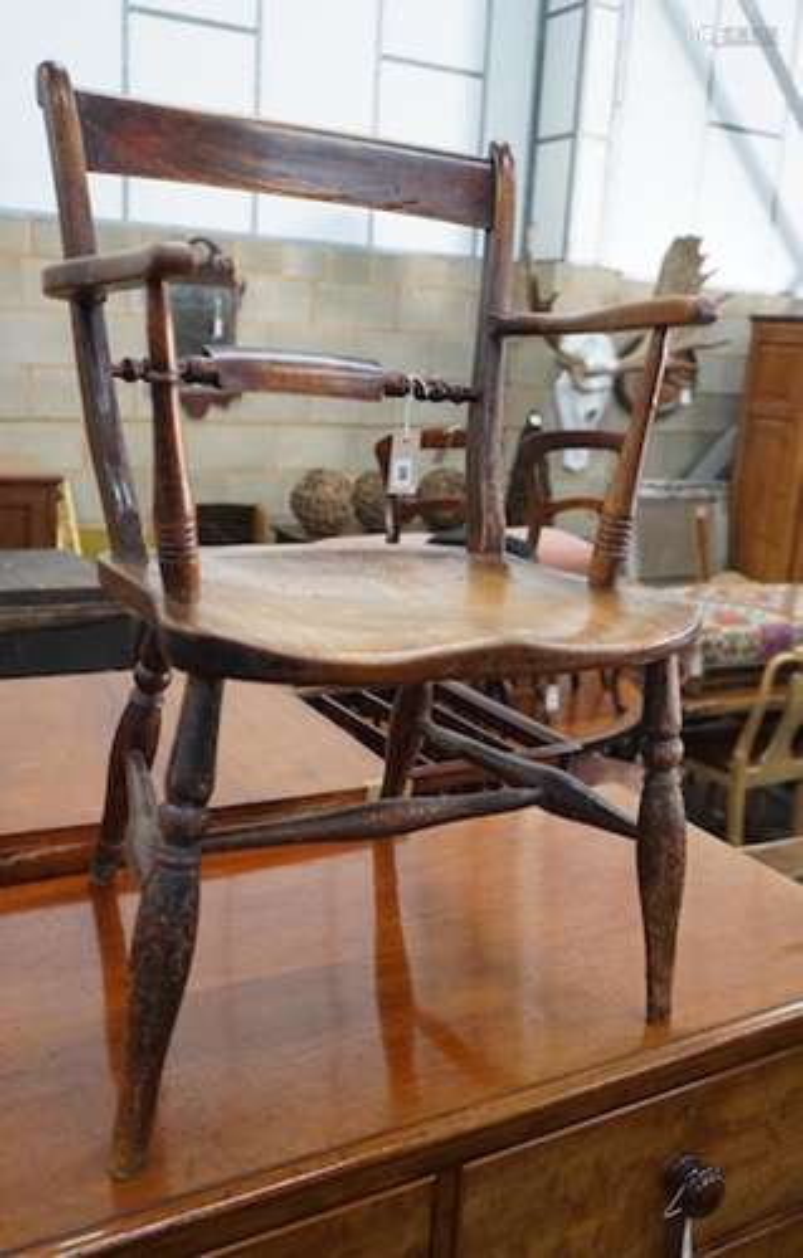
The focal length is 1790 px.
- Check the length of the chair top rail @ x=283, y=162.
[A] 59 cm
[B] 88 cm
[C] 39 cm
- [C] 39 cm
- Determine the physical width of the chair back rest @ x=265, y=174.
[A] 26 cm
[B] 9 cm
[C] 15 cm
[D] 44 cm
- [D] 44 cm
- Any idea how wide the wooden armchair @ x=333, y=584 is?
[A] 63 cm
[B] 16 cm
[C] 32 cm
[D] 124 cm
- [A] 63 cm
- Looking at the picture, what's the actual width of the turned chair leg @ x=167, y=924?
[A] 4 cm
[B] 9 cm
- [A] 4 cm
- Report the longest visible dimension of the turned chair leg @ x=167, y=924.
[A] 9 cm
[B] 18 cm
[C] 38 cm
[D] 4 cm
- [C] 38 cm
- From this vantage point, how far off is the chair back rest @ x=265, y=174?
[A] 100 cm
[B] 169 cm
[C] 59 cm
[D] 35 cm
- [B] 169 cm
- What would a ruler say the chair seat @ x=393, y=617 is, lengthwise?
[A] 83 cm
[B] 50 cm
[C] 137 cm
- [B] 50 cm
